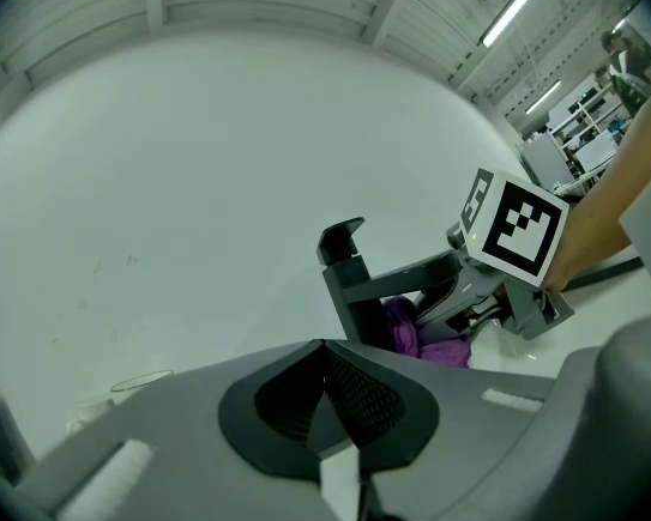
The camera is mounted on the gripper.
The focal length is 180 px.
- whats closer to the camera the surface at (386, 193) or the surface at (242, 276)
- The surface at (242, 276)
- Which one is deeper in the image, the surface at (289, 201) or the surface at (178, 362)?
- The surface at (289, 201)
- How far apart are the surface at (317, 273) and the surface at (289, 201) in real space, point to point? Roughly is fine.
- 124 mm
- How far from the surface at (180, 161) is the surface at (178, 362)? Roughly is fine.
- 315 mm
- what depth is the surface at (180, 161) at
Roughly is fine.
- 237 mm
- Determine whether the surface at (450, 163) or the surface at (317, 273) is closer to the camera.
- The surface at (317, 273)
